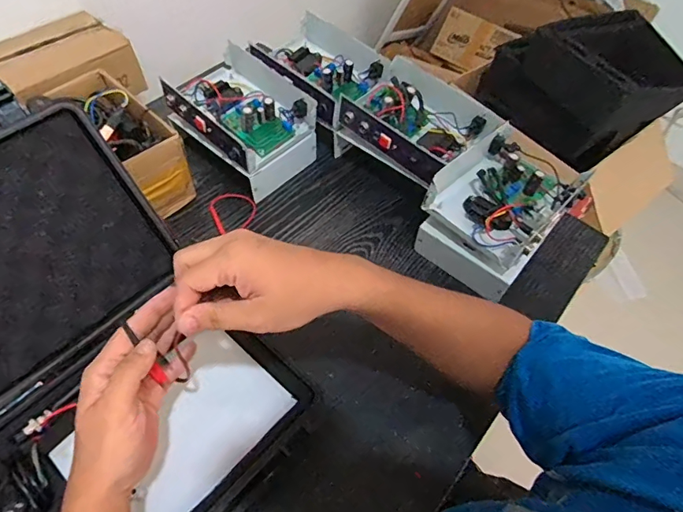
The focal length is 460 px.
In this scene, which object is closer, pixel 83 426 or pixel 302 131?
pixel 83 426

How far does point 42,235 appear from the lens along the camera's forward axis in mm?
474

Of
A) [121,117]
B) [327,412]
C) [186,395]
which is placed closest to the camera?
[186,395]

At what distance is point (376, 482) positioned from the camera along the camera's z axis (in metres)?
0.54

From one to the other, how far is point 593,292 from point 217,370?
1.58m

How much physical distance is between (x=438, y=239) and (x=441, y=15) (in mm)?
1441

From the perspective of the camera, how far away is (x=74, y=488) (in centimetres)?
32.6

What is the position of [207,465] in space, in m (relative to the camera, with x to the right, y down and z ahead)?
(-0.133, 0.208, 0.457)

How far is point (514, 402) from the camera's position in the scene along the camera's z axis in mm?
426

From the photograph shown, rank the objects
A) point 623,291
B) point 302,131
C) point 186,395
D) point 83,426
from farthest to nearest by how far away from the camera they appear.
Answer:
point 623,291
point 302,131
point 186,395
point 83,426

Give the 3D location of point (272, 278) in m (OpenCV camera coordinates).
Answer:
(-0.052, 0.017, 0.346)

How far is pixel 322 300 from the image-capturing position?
360 millimetres

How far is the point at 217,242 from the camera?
0.35m

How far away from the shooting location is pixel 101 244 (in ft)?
1.65

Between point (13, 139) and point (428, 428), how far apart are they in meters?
0.56

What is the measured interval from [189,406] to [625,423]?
15.37 inches

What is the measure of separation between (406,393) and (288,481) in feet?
0.59

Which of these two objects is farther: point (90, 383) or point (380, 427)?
point (380, 427)

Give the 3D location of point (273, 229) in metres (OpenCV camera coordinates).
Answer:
(-0.106, -0.041, 0.721)

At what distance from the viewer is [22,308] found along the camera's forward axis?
467 mm

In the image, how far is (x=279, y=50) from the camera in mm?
828

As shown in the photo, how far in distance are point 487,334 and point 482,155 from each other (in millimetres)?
405

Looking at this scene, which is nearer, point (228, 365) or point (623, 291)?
point (228, 365)
